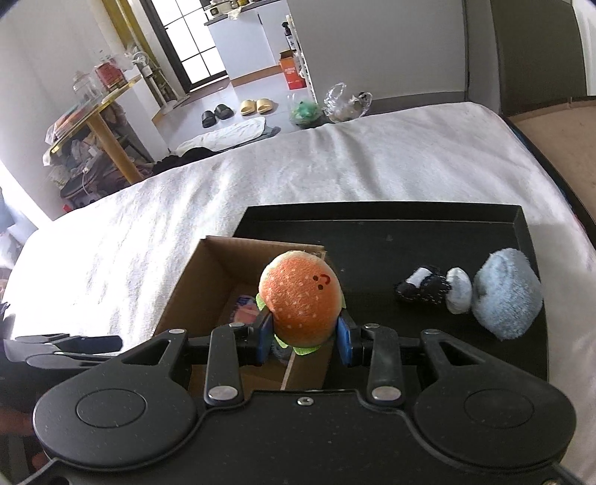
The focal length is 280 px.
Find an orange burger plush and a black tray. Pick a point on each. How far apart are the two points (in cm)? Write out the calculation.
Orange burger plush: at (298, 287), depth ~ 12.4 cm
Black tray: at (375, 243), depth ~ 34.4 cm
Offset in the image plane ~ 9.4 cm
Depth offset = 34.4 - 12.4 = 22.0 cm
Straight-line distance = sqrt(offset in the image plane**2 + depth offset**2) = sqrt(9.4**2 + 22.0**2) = 23.9 cm
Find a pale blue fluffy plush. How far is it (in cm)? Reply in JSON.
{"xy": [507, 292], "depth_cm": 19.2}
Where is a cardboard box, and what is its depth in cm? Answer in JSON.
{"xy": [294, 81], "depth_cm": 171.7}
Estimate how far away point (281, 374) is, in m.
0.264
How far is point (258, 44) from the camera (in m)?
1.903
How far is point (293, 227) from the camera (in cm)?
39.8
